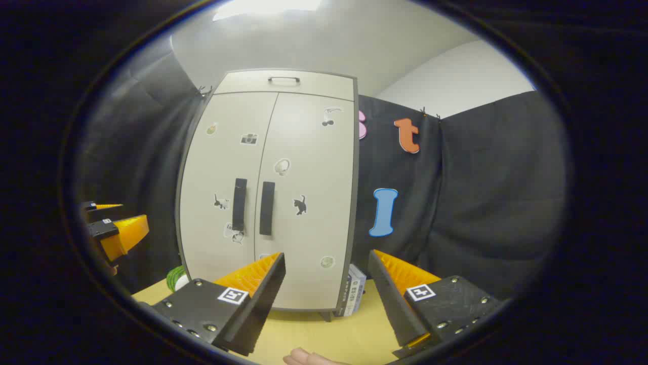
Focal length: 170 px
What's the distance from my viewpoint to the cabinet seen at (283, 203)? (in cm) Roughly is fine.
Somewhere near 44cm.

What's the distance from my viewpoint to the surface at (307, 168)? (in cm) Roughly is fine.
Somewhere near 45cm.

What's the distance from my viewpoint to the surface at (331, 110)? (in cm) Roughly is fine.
Somewhere near 48cm.

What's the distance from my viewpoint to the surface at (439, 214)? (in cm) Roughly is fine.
Somewhere near 82cm.

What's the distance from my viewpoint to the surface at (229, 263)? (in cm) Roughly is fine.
Somewhere near 43cm.

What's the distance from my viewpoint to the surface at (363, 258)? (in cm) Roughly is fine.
Somewhere near 94cm.

